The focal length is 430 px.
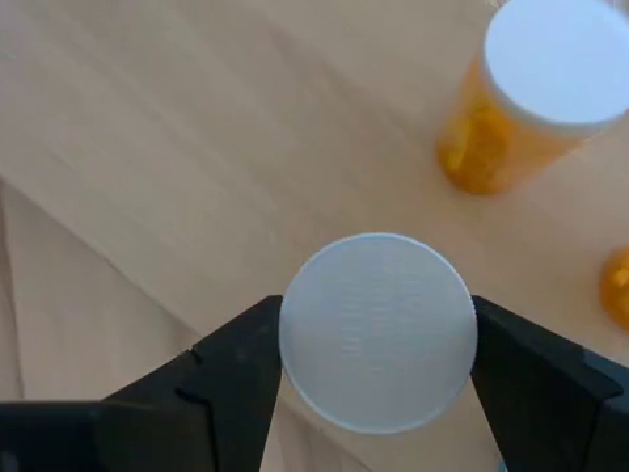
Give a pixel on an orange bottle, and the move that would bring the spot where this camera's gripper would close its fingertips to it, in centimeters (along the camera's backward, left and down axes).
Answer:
[378,332], offset (1.6, 0.2, 0.2)

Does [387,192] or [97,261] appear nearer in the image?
[387,192]

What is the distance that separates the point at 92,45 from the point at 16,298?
0.420 ft

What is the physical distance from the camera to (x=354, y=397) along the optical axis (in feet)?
0.299

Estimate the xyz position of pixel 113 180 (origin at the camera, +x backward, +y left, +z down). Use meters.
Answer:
(-0.182, 0.084, -0.023)

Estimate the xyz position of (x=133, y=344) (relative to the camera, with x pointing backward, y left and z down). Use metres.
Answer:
(-0.211, 0.088, 0.053)

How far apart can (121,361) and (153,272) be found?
0.065 metres

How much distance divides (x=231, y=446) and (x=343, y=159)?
0.132 meters

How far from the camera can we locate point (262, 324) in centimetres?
8.7

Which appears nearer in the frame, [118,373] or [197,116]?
[197,116]

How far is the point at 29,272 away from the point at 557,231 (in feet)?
0.818

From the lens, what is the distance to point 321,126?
0.184 meters

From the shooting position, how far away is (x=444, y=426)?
0.158 metres

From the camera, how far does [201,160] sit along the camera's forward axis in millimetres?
183

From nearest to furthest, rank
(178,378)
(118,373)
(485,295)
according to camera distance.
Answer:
(178,378), (485,295), (118,373)

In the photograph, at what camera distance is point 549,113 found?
0.109 meters

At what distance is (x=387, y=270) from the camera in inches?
3.73

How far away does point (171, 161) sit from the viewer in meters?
0.183
